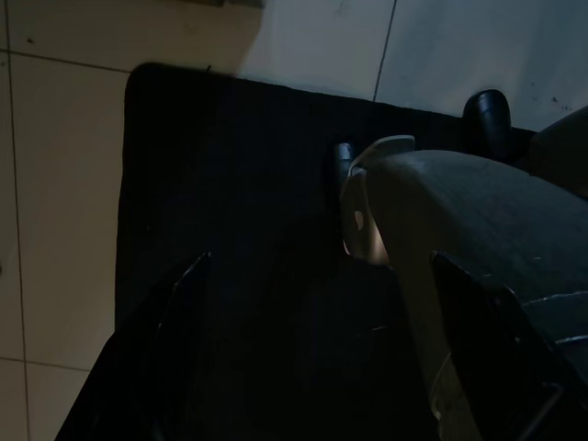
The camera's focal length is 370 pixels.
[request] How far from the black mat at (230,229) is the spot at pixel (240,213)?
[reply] 3.3 cm.
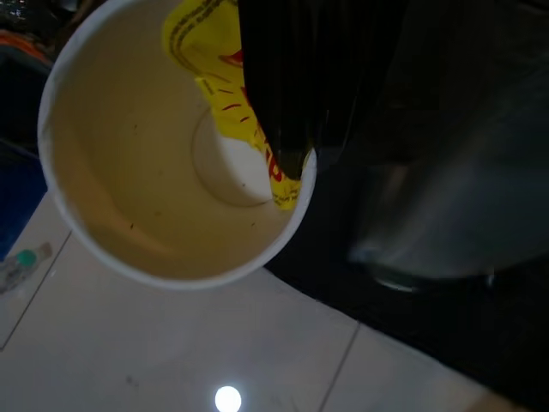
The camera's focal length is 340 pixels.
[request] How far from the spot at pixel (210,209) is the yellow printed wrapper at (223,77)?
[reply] 8.0 cm.
